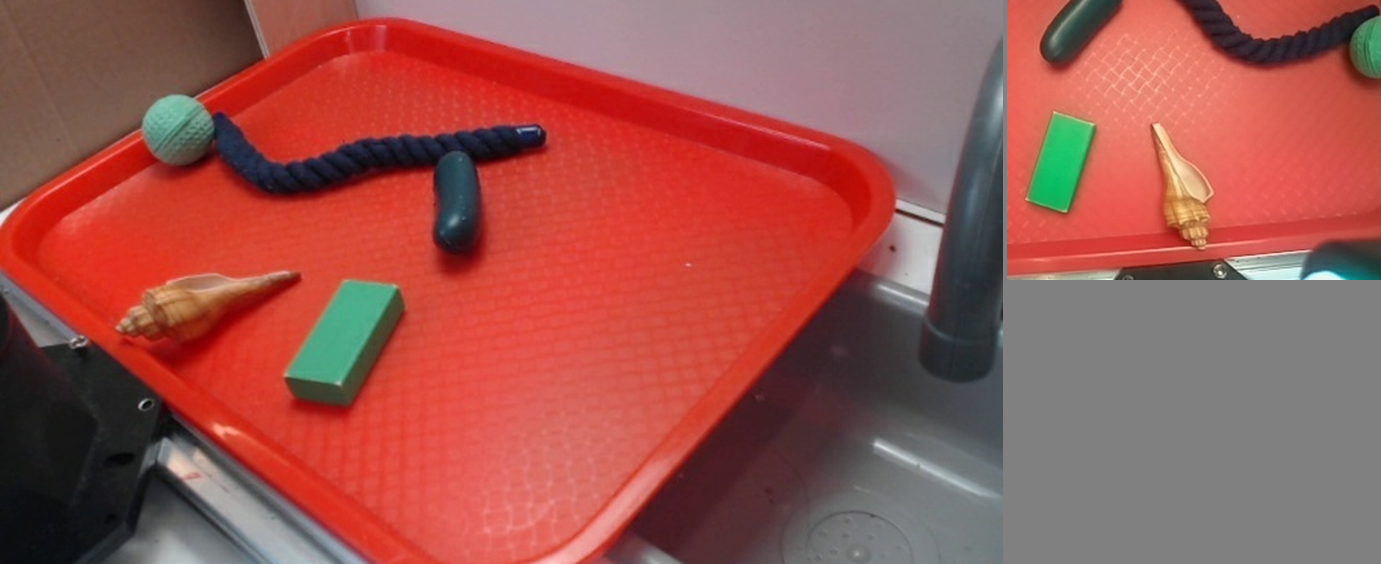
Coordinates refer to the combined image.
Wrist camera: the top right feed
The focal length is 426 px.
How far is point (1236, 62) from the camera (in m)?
0.280
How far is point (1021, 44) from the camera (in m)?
0.277
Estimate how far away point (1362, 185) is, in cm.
27.8
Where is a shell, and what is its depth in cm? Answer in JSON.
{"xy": [1181, 189], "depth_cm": 25.5}
